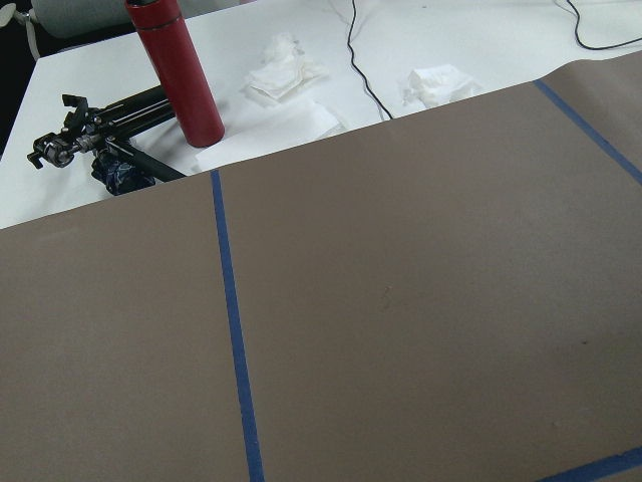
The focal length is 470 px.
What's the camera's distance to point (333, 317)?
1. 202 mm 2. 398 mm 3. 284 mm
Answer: 2
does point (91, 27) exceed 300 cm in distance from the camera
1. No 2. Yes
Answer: 1
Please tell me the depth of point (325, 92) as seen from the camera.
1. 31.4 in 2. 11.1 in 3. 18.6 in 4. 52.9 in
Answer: 1
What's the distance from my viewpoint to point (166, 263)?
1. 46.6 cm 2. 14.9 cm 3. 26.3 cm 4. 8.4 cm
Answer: 1
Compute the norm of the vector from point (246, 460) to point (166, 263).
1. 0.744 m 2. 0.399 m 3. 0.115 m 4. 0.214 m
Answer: 4
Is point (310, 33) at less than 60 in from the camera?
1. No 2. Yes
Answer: 2
